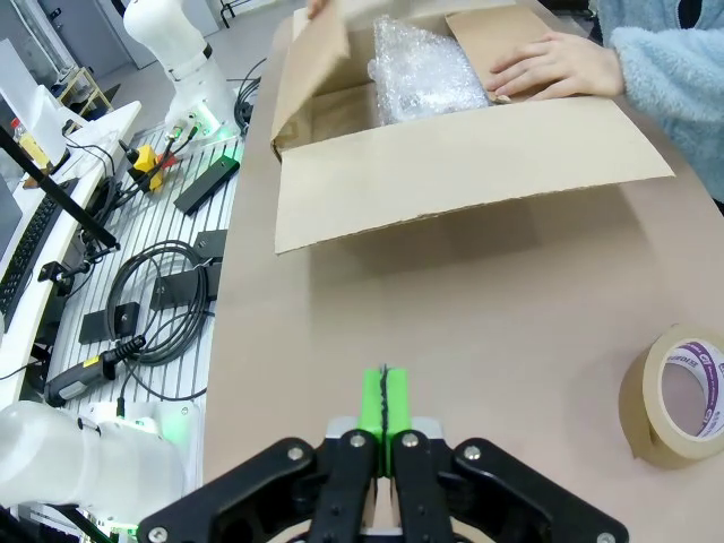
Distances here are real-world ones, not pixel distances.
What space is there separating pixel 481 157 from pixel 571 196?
15.7cm

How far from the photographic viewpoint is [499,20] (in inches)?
17.67

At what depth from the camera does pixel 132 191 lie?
78.2cm

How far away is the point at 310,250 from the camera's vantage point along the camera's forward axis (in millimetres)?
433

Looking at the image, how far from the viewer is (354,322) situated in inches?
14.82

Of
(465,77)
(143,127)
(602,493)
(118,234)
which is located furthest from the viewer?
(143,127)

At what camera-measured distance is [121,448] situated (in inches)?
15.26

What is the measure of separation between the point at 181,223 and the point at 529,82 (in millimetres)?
663

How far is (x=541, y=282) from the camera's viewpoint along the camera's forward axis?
0.353m

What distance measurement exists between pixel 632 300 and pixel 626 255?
5.1cm

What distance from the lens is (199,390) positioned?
54.3cm

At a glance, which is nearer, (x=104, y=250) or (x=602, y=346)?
(x=602, y=346)

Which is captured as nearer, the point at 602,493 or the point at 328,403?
the point at 602,493

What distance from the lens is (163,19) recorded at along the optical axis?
57.4 cm

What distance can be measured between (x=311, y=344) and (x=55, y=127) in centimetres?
95.2

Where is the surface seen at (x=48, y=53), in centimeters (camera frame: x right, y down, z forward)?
(-269.8, -194.9, 227.0)

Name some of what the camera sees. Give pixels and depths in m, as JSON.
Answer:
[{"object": "brown cardboard box", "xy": [454, 171], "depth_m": 0.306}]

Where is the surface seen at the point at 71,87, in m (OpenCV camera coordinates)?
(-2.428, -1.614, 2.454)
